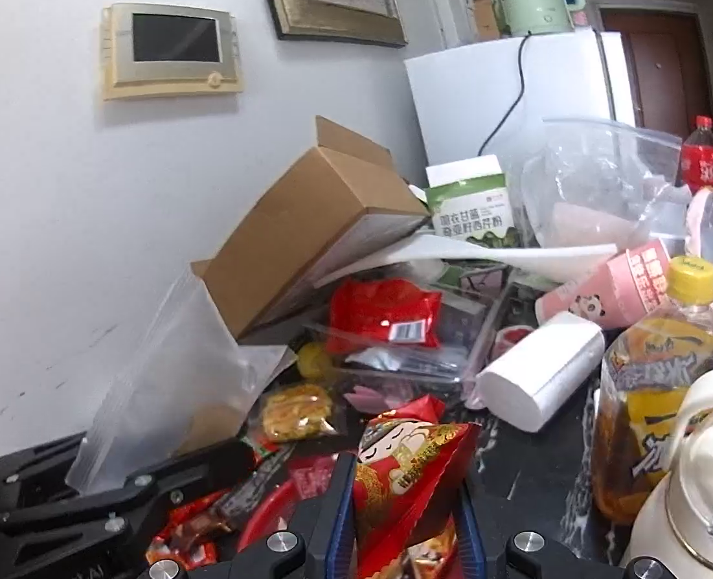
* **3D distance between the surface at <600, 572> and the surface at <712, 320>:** 18.0 cm.
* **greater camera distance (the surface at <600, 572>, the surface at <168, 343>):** The surface at <168, 343>.
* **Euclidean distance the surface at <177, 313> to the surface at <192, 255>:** 43.3 cm.
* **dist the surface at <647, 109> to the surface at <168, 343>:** 383.2 cm.
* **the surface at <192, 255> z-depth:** 52.5 cm.
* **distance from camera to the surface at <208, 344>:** 13.5 cm.
